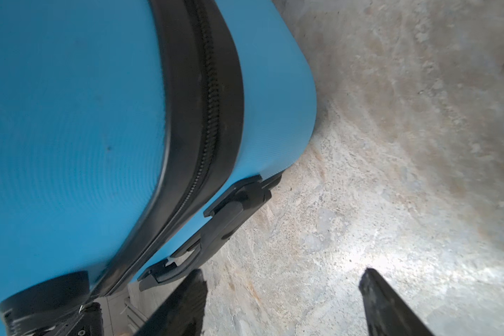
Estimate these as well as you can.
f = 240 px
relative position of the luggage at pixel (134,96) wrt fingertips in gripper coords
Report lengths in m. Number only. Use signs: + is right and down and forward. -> -0.040, -0.069, 0.005
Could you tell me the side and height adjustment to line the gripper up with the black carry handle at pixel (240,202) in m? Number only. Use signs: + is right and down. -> -0.019, -0.005
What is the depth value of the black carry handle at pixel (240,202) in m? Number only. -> 0.128
